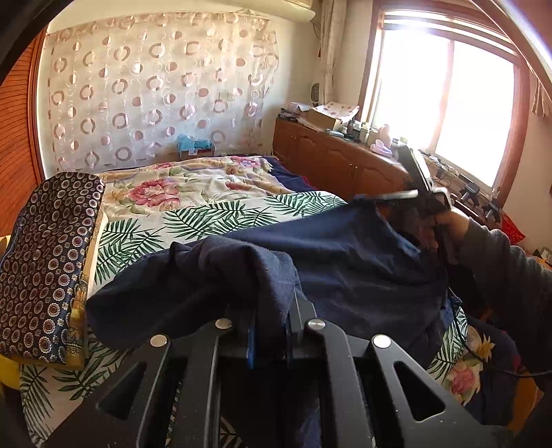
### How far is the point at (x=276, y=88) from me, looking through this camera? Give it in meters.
1.814 m.

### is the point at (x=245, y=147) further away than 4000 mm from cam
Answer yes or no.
No.

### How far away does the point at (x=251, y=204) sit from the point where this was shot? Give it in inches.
16.4 in.

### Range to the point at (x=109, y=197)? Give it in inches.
31.7 in.

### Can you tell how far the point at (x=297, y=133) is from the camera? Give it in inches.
73.0 in.

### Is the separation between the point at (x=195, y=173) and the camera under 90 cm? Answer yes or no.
No.

